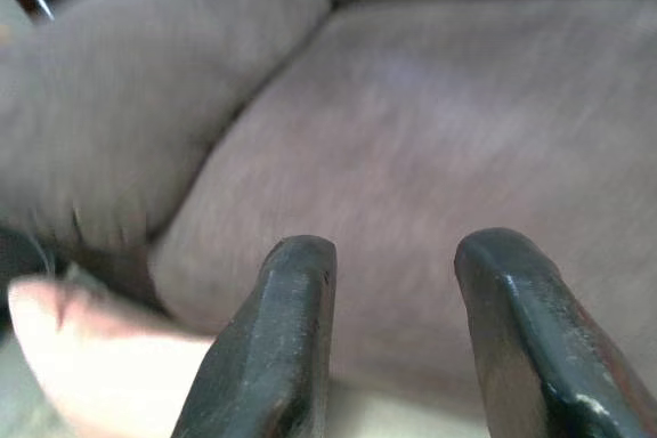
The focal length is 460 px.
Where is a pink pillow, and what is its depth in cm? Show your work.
Pixel: (103, 351)
Edges: (64, 418), (118, 298)
Span in pixels = sqrt((118 - 64)**2 + (418 - 298)**2) = 132 px
Physical span ~ 16.1 cm
Depth = focal length * physical span / span in pixels = 460 * 16.1 / 132 = 56.1 cm
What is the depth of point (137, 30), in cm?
51.4
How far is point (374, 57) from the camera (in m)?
0.559
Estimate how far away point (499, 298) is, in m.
0.075
